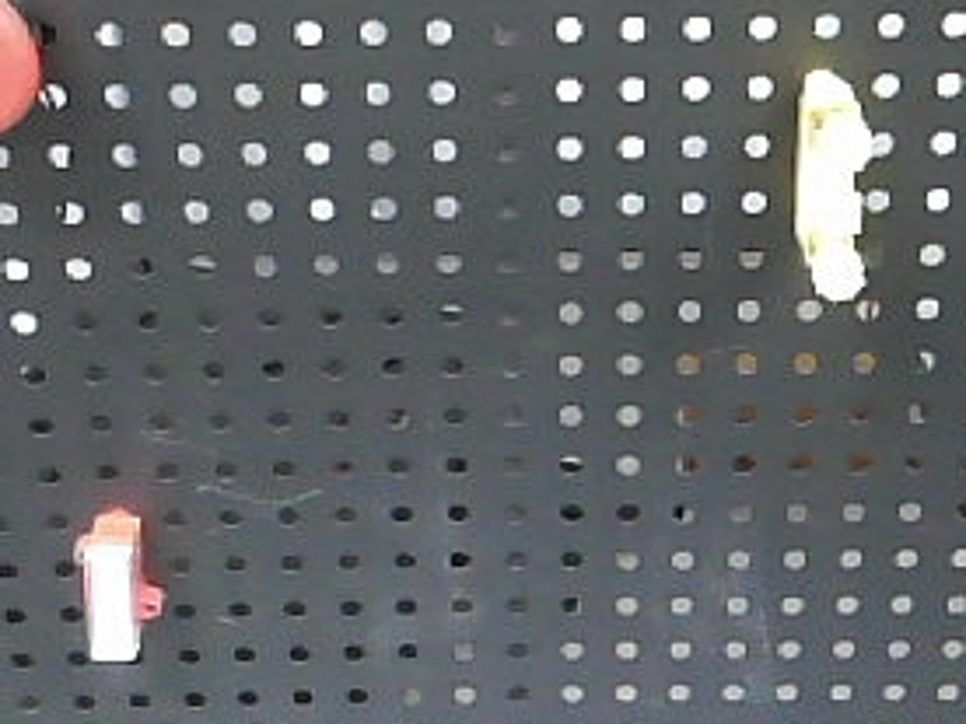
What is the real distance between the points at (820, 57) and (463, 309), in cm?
11.4
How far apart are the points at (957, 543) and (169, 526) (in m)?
0.22
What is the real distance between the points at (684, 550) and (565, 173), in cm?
11.8
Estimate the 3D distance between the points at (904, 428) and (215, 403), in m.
0.19
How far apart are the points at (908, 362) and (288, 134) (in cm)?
17.3
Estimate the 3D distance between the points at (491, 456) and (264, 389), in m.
0.07
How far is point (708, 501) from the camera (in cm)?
47.9
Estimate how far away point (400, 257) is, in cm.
44.7
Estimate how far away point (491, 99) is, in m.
0.43
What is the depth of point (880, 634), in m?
0.50
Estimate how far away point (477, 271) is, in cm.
45.0
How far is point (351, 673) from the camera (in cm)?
50.4
